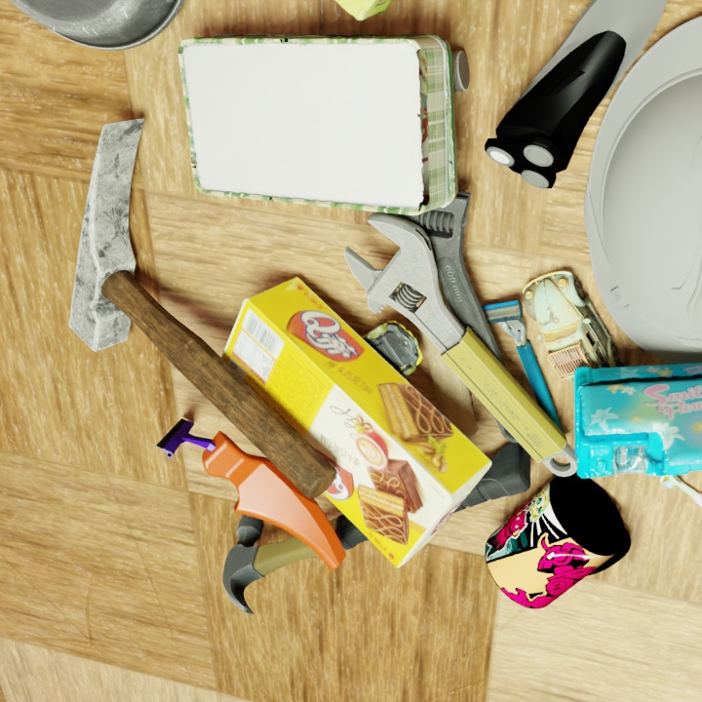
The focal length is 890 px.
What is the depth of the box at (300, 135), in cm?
62.2
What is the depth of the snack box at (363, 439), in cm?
73.6
